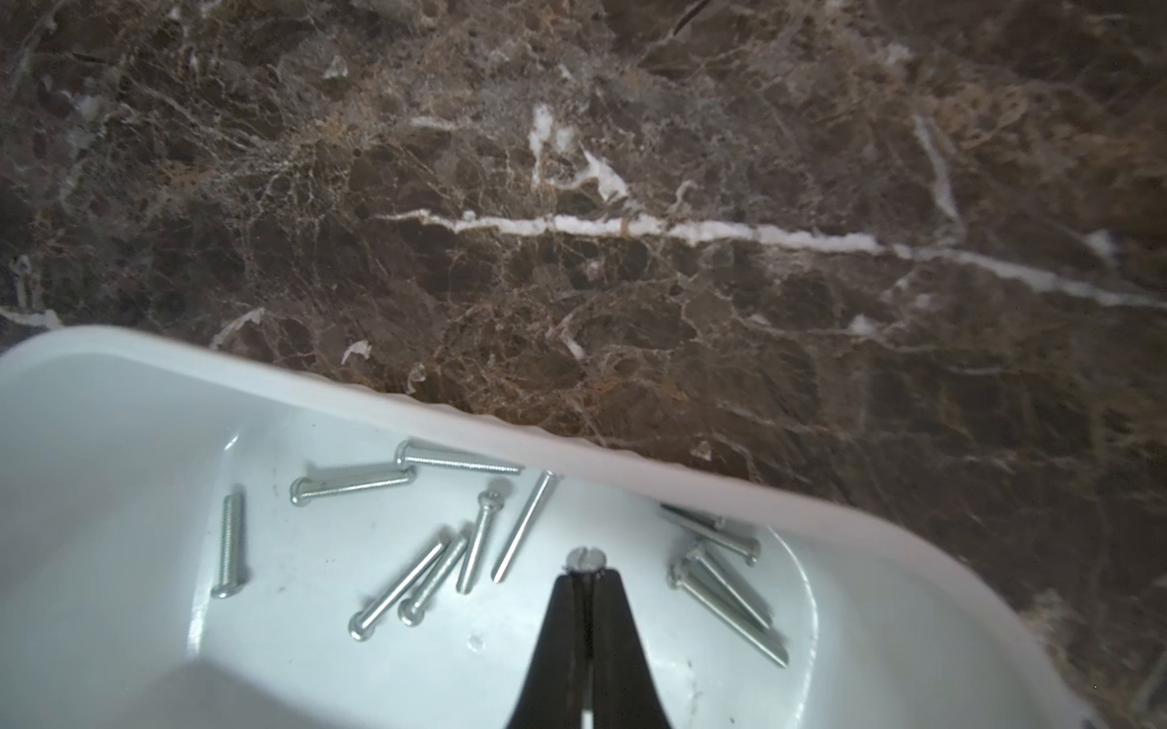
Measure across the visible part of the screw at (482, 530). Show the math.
Physical size ~ 3.5 cm
Edge pixels: (467, 594), (493, 490)
Apparent size = sqrt((493 - 467)**2 + (594 - 490)**2) = 107 px
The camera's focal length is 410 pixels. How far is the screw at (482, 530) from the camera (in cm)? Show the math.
Depth = focal length * physical size / apparent size = 410 * 3.5 / 107 = 13.4 cm
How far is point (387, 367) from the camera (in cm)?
15.2
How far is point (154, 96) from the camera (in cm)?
16.6
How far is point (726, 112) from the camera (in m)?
0.139
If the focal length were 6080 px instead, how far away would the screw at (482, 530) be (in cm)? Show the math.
Depth = focal length * physical size / apparent size = 6080 * 3.5 / 107 = 198.9 cm
